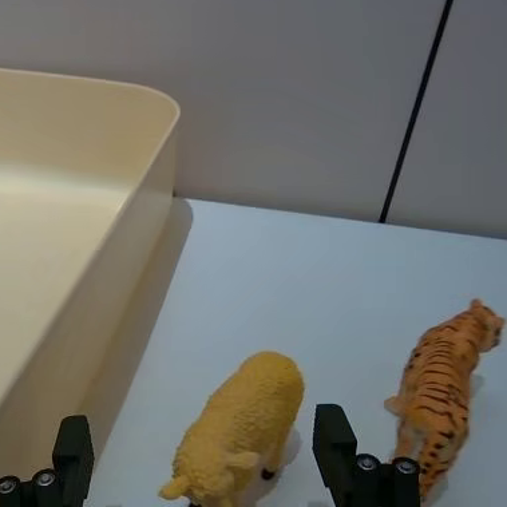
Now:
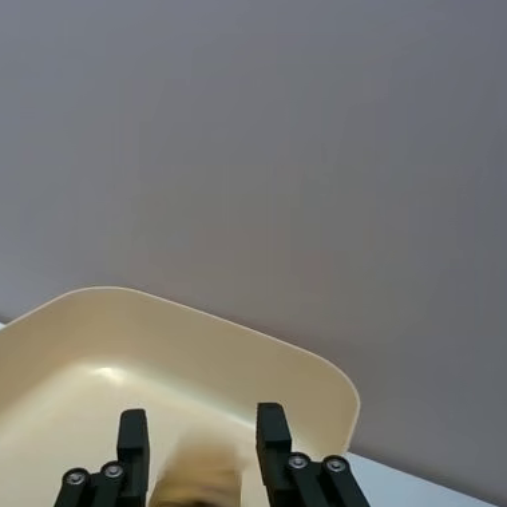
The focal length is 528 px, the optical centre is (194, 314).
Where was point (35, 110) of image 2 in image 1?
out of view
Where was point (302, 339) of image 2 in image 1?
[117, 77]
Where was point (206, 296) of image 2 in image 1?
[0, 52]
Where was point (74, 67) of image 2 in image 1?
out of view
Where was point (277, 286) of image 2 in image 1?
[71, 16]
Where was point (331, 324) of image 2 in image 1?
[141, 49]
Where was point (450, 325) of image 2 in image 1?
[262, 14]
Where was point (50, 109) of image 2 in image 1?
out of view
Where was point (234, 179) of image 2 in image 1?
out of view
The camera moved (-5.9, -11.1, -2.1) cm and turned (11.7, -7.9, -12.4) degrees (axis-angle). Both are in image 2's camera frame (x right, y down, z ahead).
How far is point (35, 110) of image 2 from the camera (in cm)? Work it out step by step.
Same point in image 1: out of view, so can't triangulate
Estimated depth ≈ 42.1 cm
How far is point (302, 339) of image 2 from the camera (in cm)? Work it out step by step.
Same point in image 1: (117, 77)
Lens distortion: small
With the camera's turn undone = (117, 77) rotated by (-11.7, 7.9, 12.4) degrees = (230, 195)
Disparity in y = 195 − 339 = -144 px
Pixels from centre = 195 − 314 = -119 px
Depth = (focal length × move down − pixels from centre × move ahead) / disparity = (528 × (-11.1) − (-119) × (-2.1)) / (-144) = (-5860.8 − 249.9) / (-144) = -6110.7 / (-144) = 42.4 cm
